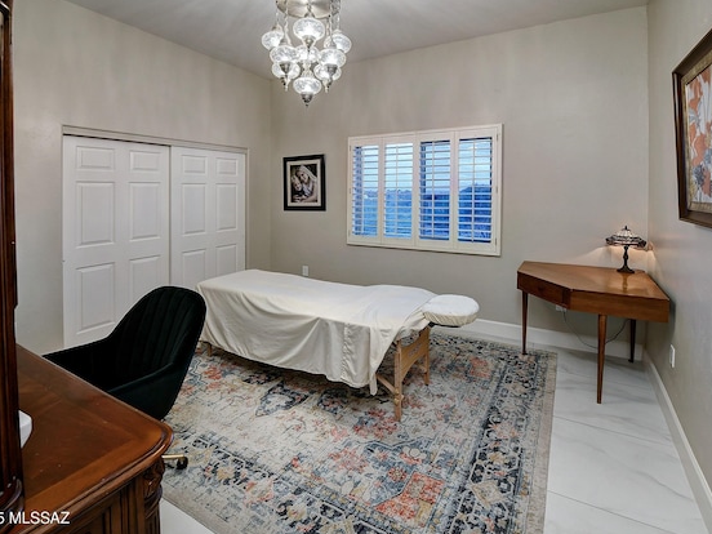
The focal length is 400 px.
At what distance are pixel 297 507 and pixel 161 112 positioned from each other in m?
3.94

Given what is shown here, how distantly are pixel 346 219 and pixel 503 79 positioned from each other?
2.24m

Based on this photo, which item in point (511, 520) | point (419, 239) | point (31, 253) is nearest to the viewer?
point (511, 520)

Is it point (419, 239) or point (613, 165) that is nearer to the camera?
point (613, 165)

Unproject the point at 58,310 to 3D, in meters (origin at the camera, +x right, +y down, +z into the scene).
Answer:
(-2.58, 0.37, 3.54)

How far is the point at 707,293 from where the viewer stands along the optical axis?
5.95ft

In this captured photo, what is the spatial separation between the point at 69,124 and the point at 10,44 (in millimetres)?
3364

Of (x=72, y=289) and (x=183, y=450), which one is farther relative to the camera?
(x=72, y=289)

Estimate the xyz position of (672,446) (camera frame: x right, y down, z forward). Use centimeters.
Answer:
(176, 100, 214)

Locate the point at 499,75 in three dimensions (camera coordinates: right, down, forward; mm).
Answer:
(1389, -1844, 3772)

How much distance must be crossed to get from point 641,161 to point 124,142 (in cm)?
468

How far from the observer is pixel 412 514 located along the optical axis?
1.73 meters

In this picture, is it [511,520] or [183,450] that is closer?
[511,520]

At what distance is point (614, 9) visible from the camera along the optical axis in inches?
127

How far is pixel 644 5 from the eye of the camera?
10.3 feet

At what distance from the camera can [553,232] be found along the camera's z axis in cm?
364

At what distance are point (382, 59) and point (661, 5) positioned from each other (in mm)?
2545

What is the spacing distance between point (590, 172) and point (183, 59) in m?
4.21

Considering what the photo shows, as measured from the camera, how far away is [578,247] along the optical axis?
139 inches

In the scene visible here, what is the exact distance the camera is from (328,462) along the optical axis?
6.87 ft

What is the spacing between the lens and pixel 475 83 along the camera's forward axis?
3897mm

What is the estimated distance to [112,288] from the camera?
392cm

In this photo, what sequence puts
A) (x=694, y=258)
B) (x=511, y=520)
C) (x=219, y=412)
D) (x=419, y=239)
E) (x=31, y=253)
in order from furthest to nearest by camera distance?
1. (x=419, y=239)
2. (x=31, y=253)
3. (x=219, y=412)
4. (x=694, y=258)
5. (x=511, y=520)
